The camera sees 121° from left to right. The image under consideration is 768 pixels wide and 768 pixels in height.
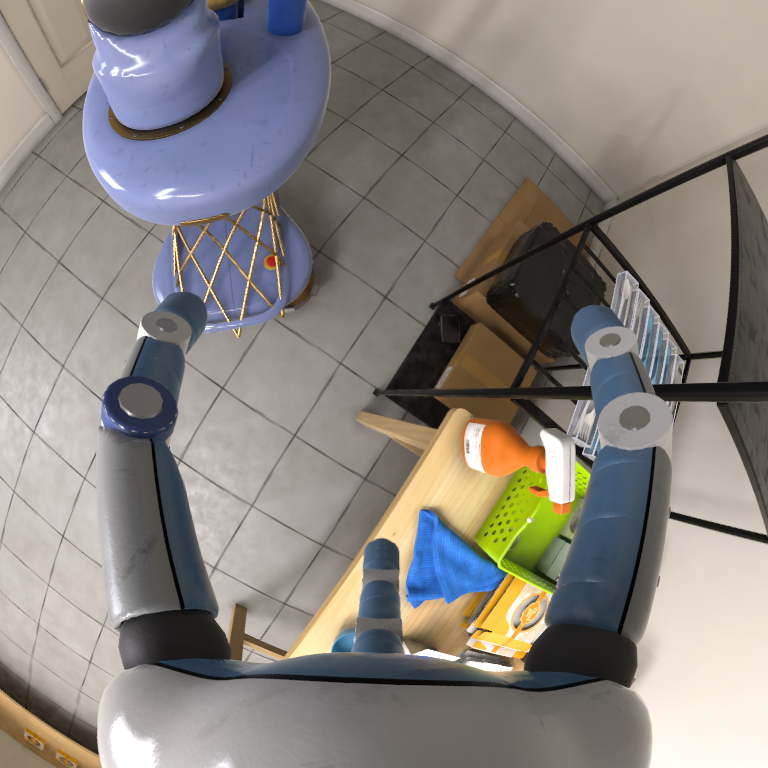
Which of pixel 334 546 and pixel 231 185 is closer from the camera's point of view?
pixel 231 185

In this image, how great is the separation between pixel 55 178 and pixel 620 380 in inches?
76.33

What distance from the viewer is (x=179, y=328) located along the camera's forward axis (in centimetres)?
9.4

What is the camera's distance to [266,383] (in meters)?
1.208

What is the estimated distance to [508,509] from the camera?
549 millimetres

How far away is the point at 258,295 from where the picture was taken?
0.959 m

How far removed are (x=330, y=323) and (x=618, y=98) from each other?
1.732 metres

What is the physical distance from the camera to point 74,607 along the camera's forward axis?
3.069 feet

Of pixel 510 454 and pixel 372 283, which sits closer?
pixel 510 454

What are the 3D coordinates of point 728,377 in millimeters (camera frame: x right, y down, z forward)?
(284, -5, 206)

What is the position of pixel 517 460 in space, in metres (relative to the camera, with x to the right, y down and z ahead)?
(0.173, 0.099, 0.444)

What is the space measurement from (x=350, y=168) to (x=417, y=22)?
3.574ft

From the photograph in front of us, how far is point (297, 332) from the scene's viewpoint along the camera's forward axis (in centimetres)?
124.0

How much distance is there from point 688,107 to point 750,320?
165.9cm

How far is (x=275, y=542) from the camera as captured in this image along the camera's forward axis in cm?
119.8

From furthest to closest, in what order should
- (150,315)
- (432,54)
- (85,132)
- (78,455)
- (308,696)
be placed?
(432,54)
(78,455)
(85,132)
(150,315)
(308,696)

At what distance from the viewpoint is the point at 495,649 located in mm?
555

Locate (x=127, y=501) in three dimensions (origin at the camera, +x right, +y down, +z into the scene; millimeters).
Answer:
(-44, 20, 49)

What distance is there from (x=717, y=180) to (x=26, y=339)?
2879 millimetres

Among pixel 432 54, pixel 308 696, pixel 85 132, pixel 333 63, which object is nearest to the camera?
pixel 308 696

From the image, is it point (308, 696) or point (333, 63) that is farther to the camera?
point (333, 63)

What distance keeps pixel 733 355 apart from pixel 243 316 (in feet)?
3.309

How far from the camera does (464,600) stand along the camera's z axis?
1.883 feet
